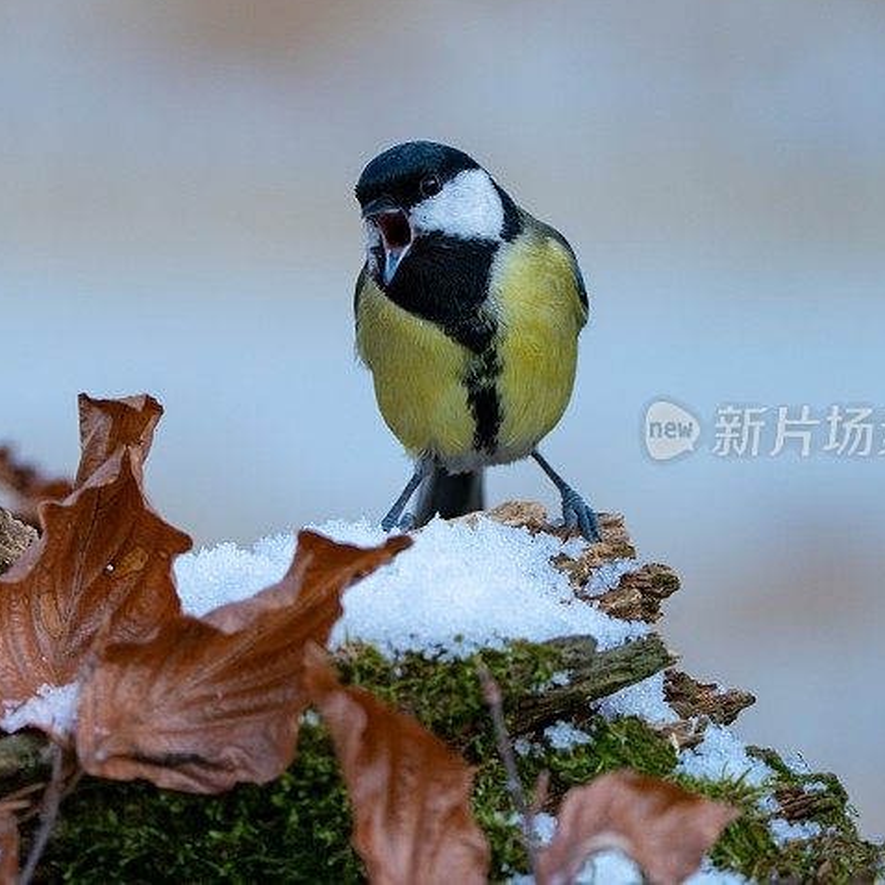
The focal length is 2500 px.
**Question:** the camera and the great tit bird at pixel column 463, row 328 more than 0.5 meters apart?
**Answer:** Yes.

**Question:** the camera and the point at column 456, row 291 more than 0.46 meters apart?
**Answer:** Yes.

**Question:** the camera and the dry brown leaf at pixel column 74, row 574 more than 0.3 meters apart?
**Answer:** Yes.

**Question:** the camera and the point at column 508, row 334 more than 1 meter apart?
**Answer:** No.

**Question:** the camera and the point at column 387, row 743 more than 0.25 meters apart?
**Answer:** Yes.

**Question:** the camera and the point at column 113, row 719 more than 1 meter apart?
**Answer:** No.

